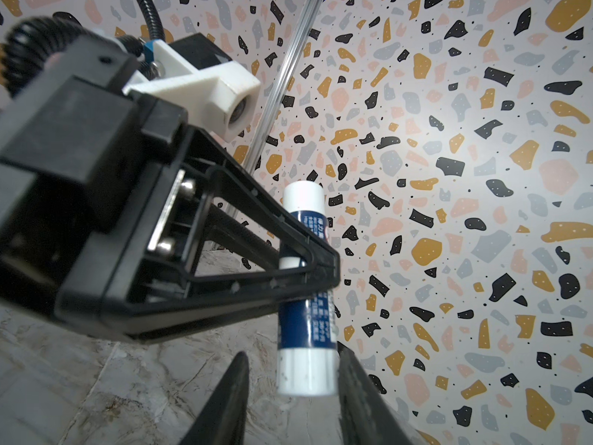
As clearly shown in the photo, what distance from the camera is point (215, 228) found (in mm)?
123

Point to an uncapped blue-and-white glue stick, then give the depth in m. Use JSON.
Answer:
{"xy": [307, 320], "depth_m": 0.099}

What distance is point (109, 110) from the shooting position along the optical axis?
6.0cm

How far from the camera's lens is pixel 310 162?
0.747 metres

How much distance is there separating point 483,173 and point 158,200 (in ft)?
2.122

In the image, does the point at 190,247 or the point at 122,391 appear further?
the point at 122,391

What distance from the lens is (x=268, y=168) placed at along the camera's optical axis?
0.825 metres

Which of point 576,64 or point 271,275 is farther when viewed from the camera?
point 576,64

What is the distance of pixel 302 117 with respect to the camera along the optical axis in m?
0.766

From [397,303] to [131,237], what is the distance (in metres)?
0.642

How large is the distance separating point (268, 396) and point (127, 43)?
0.497 metres

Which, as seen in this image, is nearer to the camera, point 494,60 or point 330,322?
point 330,322

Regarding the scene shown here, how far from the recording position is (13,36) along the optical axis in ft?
0.258

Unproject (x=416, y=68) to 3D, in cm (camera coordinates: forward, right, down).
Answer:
(61.7, 29.5, -35.8)

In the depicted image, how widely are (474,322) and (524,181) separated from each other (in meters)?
0.289

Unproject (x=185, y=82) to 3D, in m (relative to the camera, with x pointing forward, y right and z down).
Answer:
(0.115, -0.051, -0.061)

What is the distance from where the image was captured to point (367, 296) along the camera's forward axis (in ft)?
2.129

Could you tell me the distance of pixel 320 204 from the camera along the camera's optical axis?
0.416 feet
